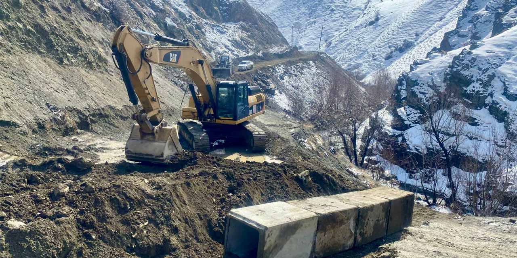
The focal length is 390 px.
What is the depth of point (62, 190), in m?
6.516
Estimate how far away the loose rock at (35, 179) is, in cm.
725.4
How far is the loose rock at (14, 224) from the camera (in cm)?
544.1
